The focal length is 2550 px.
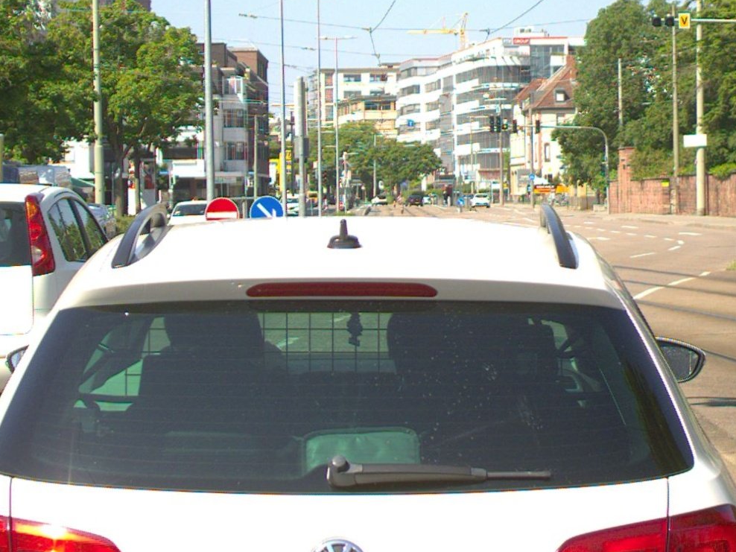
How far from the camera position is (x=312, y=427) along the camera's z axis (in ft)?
14.7

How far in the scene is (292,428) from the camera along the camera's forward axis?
4.49 metres

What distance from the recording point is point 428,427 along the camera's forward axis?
4546 millimetres

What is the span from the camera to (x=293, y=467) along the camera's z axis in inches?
175

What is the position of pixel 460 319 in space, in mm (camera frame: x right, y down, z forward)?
(170, 80, 4670)

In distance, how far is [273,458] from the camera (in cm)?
441

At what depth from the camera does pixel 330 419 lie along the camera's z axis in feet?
14.8

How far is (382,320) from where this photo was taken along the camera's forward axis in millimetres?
4690

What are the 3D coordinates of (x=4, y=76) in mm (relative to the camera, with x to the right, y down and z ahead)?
(-10557, -5754, 74066)

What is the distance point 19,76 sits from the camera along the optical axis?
73.9 metres

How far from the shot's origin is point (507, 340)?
449cm
